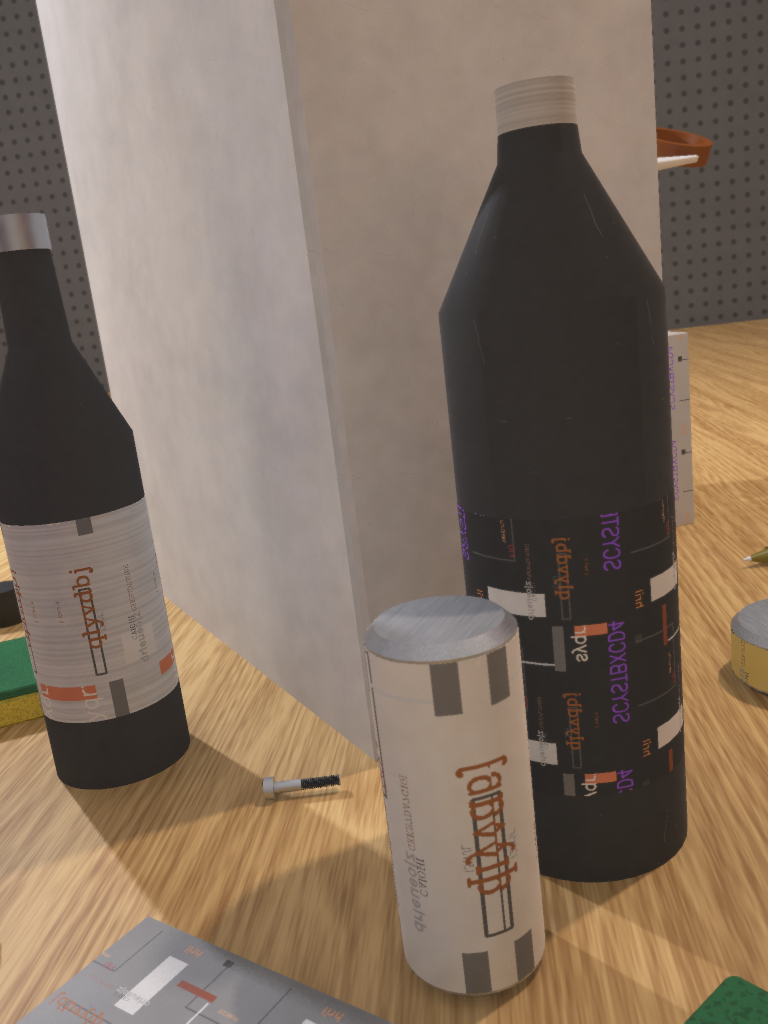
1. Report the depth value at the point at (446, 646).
Its depth is about 28.5 centimetres.
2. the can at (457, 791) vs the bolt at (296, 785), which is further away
My answer is the bolt.
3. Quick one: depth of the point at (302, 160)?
41.2 centimetres or so.
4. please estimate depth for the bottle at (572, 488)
Maybe 32.8 centimetres.
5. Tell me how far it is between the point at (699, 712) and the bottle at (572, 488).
The distance is about 22.9 centimetres.
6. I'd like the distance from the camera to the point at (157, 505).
That's 76.0 centimetres.
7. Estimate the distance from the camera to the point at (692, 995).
It's 30.7 centimetres away.
